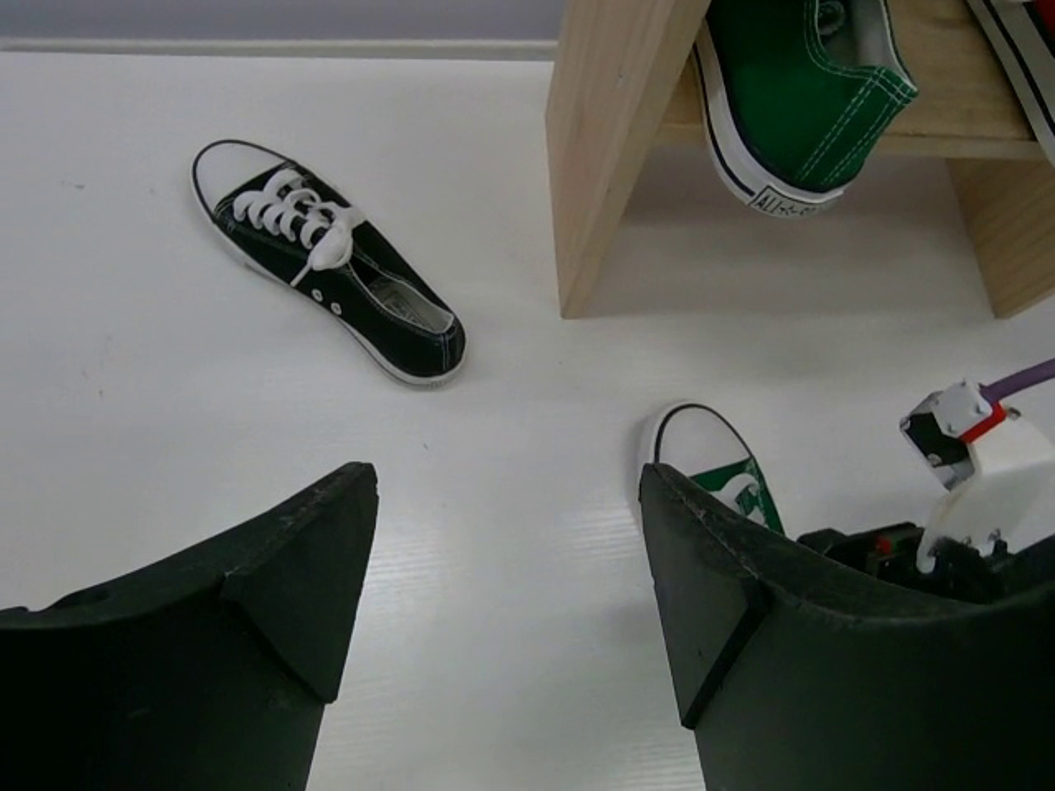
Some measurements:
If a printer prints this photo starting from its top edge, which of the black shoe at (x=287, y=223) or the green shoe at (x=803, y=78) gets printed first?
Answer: the green shoe
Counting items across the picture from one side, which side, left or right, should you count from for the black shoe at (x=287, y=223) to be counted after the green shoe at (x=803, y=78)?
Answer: right
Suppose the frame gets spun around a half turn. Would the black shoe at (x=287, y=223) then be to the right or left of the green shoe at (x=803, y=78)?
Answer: right
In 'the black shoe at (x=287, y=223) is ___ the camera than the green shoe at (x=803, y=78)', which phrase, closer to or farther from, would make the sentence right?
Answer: farther from
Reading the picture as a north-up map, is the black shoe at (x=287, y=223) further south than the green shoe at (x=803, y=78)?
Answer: yes
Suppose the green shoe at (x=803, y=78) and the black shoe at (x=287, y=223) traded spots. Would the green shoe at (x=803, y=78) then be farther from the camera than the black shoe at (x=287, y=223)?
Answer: yes
